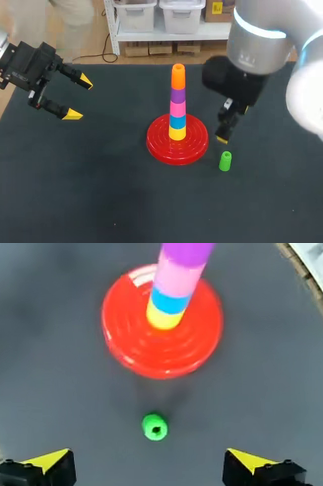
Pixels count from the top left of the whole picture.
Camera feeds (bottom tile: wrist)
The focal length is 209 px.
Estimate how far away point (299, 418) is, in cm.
30.3
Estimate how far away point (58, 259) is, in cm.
28.9
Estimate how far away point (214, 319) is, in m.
0.280
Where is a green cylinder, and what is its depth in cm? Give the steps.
Position in the image: (156, 427)
Endpoints: (142, 427), (167, 427)
Apparent size = 167 − 142 = 25 px
Actual size ≈ 2.9 cm
Depth = focal length × actual size / apparent size = 209 × 2.9 / 25 = 24.2 cm
